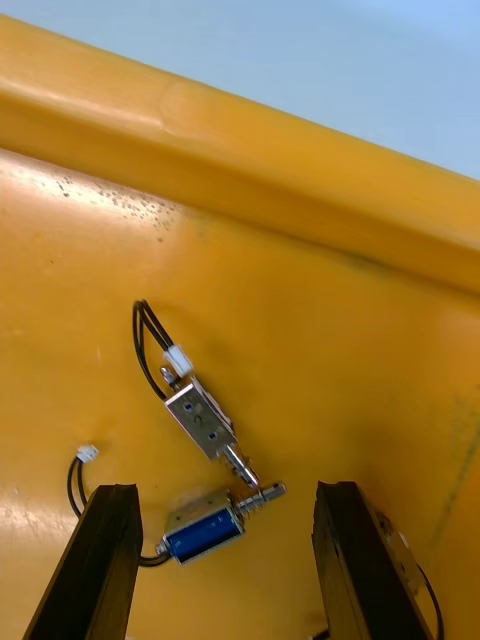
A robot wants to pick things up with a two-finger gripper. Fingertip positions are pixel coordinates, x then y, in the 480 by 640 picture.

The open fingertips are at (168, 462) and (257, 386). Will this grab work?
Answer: Yes

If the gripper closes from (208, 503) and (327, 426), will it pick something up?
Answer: No

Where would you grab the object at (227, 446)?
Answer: [[170, 445], [246, 396]]

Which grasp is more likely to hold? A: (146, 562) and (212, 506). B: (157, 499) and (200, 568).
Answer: B

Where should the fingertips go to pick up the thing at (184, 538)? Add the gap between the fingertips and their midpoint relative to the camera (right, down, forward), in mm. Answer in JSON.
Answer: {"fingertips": [[184, 483], [226, 553]], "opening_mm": 38, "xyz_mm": [-10, 89, 166]}

